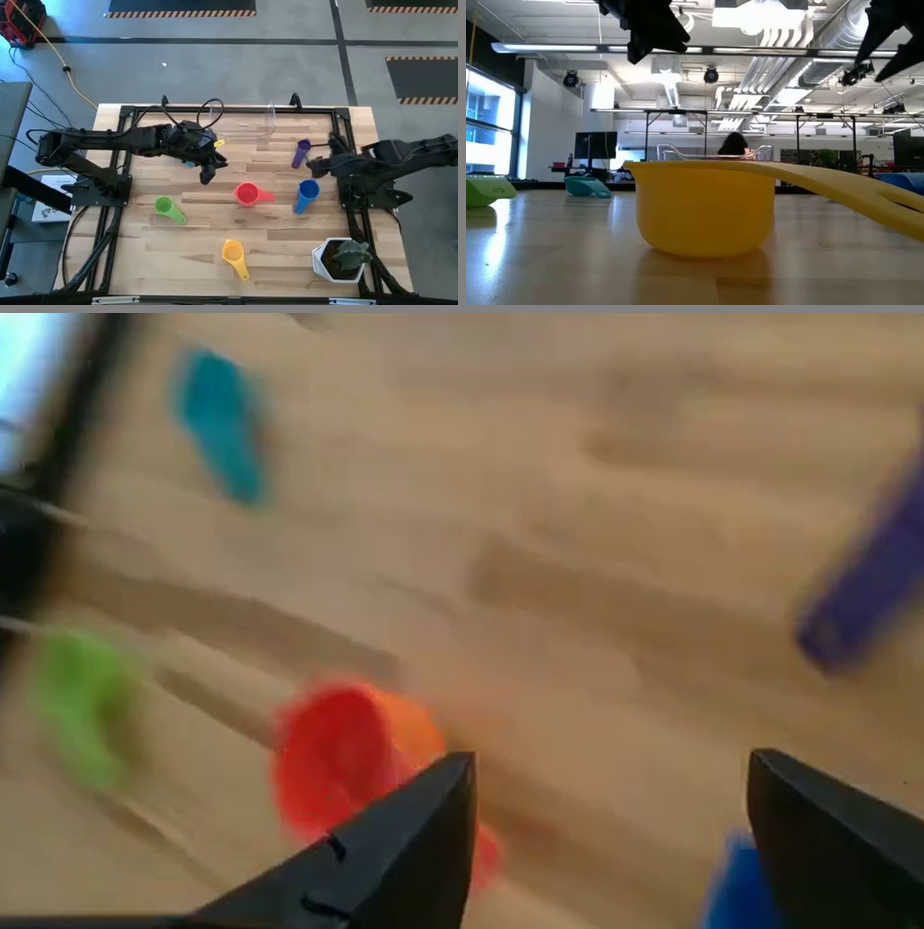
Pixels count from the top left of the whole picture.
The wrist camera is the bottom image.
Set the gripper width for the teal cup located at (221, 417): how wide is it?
0.060 meters
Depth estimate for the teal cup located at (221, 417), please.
0.482 meters
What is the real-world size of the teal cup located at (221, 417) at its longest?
0.125 meters
